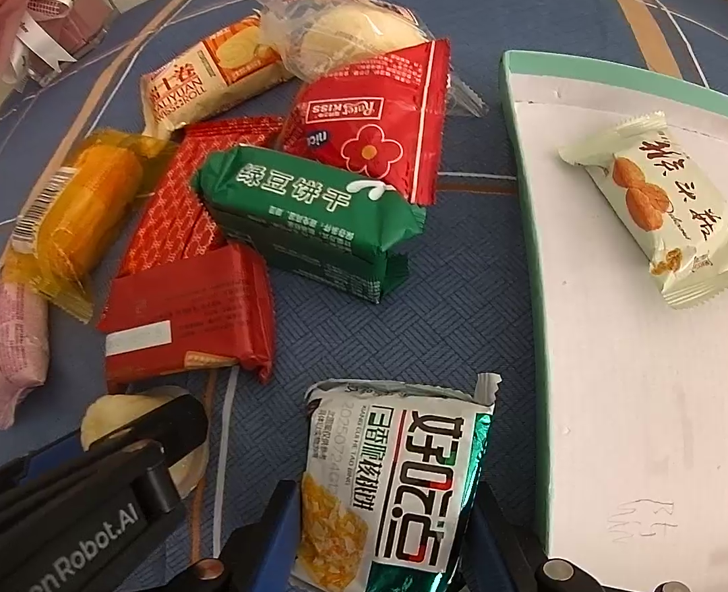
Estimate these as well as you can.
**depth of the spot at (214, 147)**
Roughly 18.8 cm from the viewpoint.

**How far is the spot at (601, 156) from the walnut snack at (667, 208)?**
Best guess: 3.3 cm.

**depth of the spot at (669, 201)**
It's about 12.2 cm away.

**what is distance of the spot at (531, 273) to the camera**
The spot at (531, 273) sits about 12.8 cm away.

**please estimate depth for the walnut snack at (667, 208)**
Its depth is about 12.1 cm.

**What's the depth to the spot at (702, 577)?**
Roughly 8.4 cm from the viewpoint.

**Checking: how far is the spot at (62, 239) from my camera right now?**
15.5 cm from the camera.

